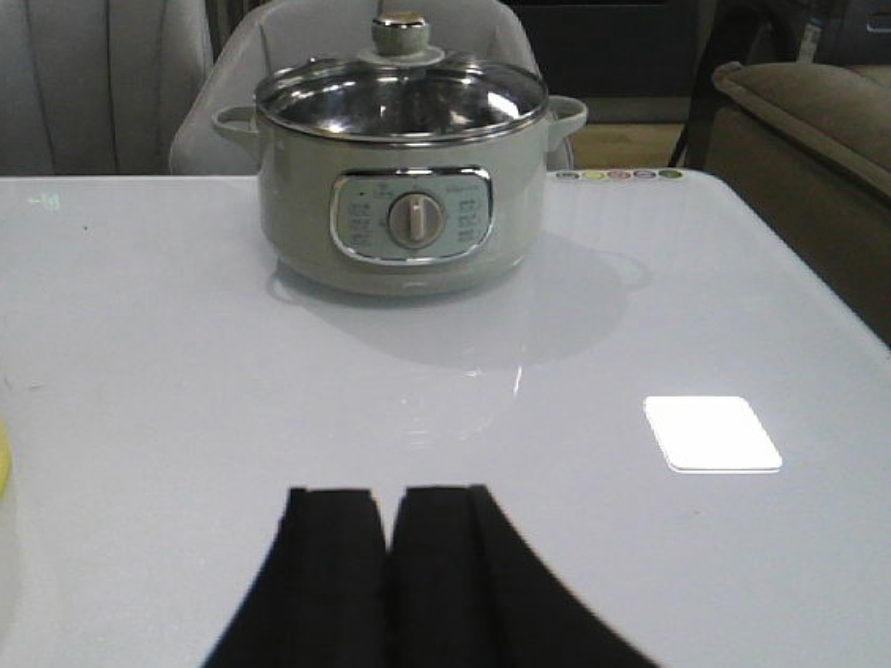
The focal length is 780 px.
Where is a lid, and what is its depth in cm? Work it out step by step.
Position in the image: (405, 93)
Endpoints: (266, 78), (541, 78)
Apparent size = 541 - 266 = 275 px
Physical size ~ 23.0 cm
Depth = focal length * physical size / apparent size = 780 * 23.0 / 275 = 65.2 cm
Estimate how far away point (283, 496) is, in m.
0.44
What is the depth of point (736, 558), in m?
0.41
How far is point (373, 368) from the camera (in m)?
0.55
